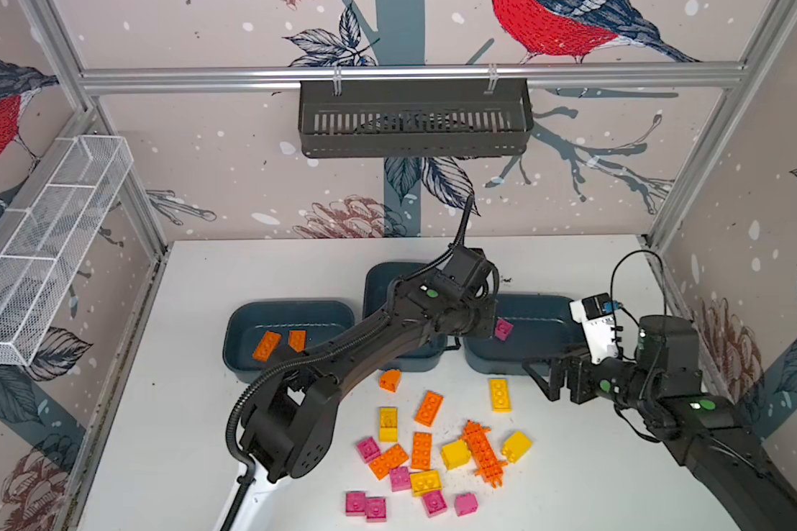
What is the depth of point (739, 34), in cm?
92.8
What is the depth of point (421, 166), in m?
1.154
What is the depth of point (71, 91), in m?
0.956
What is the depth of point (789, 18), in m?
0.870
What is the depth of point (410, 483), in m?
0.861
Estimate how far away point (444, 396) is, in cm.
97.7
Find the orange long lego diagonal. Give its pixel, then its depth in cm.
(395, 456), 89.7 cm
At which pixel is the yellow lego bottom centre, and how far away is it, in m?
(424, 482), 0.871 m
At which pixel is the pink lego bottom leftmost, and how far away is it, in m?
(355, 503), 0.843 m
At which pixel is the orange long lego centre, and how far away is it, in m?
(421, 439), 0.922 m
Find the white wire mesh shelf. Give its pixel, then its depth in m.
(3, 320), 0.713 m
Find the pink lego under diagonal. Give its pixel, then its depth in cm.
(400, 475), 87.2 cm
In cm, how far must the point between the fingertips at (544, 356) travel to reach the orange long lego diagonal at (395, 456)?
30.4
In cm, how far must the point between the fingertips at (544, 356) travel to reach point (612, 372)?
13.0
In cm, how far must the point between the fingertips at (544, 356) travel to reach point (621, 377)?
14.5
